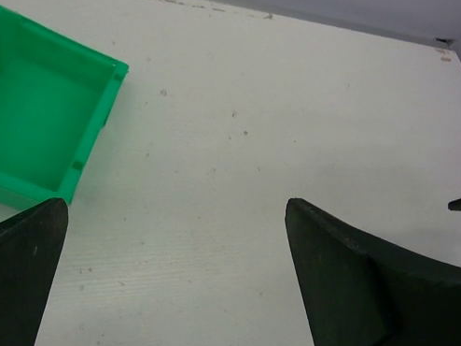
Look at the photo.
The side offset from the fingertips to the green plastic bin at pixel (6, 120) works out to 16.7 cm left.
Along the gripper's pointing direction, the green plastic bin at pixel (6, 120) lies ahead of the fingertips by 18.1 cm.
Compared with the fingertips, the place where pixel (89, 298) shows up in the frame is lower.
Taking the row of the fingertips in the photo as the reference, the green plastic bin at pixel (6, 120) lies above it.
